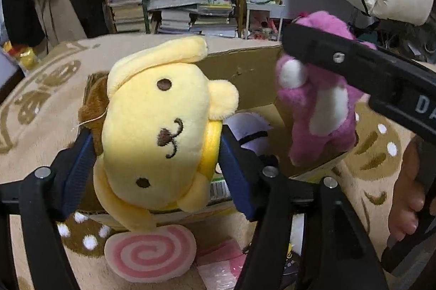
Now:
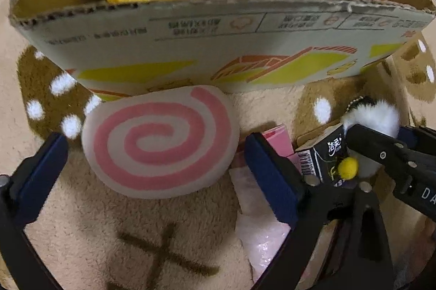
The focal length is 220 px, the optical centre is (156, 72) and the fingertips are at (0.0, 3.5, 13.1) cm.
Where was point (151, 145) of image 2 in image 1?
[145, 256]
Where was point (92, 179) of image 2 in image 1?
[106, 274]
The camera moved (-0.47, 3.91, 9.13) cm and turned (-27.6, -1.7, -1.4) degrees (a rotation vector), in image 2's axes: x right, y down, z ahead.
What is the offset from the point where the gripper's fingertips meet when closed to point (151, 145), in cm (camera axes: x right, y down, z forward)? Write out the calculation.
In image 1: (145, 256)
Lens distortion: too large to triangulate
Depth by eye: about 9.5 cm
Right of the camera = (x - centre x) * depth / focal length = (151 - 156) * 9.5 / 220 = -0.2 cm
Down from the camera = (y - centre y) * depth / focal length = (145 - 72) * 9.5 / 220 = 3.2 cm
From the fingertips = (right, down, depth) - fingertips = (-0.2, 3.2, 9.5) - (0.0, 3.5, 13.1) = (-0.2, -0.3, -3.6) cm
Between the fingers? maybe
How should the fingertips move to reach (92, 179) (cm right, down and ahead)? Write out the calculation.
In image 1: (106, 274)
Lens distortion: too large to triangulate
Depth by eye: about 13.9 cm
Right of the camera: about -4.6 cm
Down from the camera: about 7.7 cm
From the fingertips = (right, down, depth) - fingertips = (-4.6, 7.7, 13.9) - (0.0, 3.5, 13.1) = (-4.6, 4.2, 0.8) cm
Between the fingers? no
